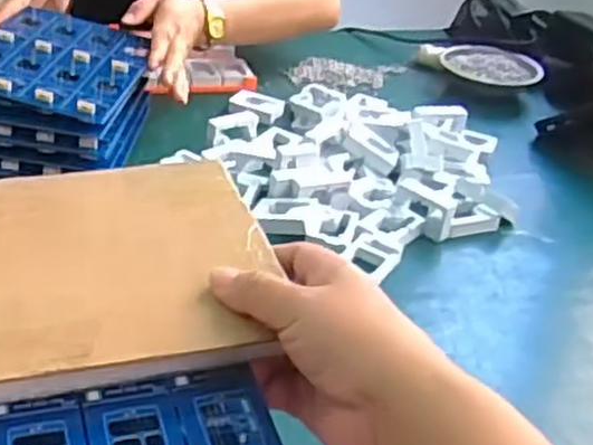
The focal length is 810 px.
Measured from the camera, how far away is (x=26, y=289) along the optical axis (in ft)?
1.247

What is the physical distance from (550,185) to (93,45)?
1.700 feet

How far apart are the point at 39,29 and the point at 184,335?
0.538 meters

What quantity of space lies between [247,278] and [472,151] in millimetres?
569

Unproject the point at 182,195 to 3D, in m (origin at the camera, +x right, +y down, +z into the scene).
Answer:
(-0.064, -0.015, 0.454)

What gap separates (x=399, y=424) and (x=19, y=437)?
0.158 meters

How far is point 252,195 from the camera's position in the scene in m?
0.774

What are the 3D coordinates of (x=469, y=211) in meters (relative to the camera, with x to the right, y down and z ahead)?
(0.164, -0.011, 0.810)

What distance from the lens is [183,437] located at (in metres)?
0.355

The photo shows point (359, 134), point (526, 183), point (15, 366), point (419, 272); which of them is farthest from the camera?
point (526, 183)

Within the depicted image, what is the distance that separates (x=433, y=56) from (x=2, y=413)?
34.65 inches

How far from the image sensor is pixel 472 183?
819 mm

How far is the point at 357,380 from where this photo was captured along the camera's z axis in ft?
1.118

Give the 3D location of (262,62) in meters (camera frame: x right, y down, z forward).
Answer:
(-0.045, -0.214, 1.076)

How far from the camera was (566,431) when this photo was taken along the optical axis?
0.601 metres

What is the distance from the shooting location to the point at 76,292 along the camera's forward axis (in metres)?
0.383

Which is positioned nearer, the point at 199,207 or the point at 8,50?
the point at 199,207

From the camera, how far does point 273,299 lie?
367mm

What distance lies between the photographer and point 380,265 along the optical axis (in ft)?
2.349

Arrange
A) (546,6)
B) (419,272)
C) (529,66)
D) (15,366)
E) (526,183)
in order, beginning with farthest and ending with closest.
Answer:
(546,6)
(529,66)
(526,183)
(419,272)
(15,366)

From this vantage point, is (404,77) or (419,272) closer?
(419,272)

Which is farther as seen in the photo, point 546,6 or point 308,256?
point 546,6

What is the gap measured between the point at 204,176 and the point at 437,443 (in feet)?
0.721
